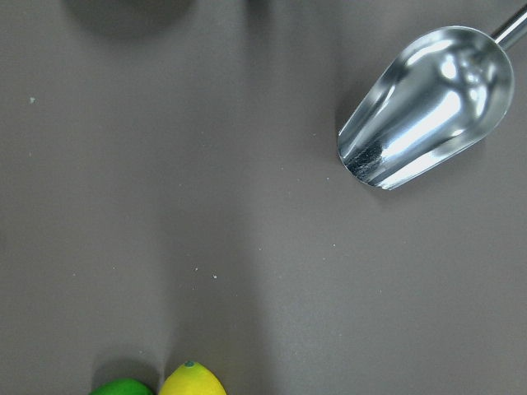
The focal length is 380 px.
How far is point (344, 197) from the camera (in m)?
0.354
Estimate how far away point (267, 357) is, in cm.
36.8
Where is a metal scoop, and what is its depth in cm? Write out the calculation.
Position in the image: (425, 107)
Edge pixels: (410, 43), (470, 146)
Size in the image = sqrt((470 - 410)**2 + (146 - 43)**2) = 119 px
Actual size ~ 10.0 cm
Distance = focal length * actual size / size in the image = 380 * 10.0 / 119 = 31.9 cm
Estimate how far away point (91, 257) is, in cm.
37.3
